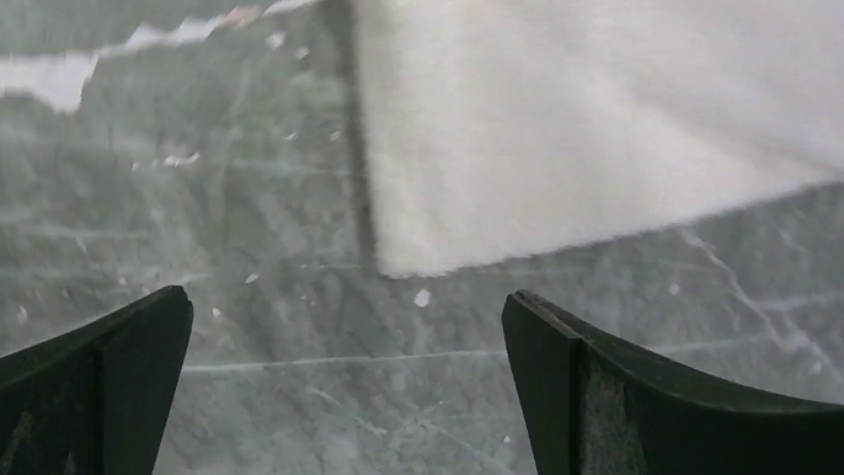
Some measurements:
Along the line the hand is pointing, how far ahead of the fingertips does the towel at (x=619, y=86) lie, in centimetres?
8.4 centimetres
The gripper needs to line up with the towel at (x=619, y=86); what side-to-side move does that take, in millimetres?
right: 98 millimetres
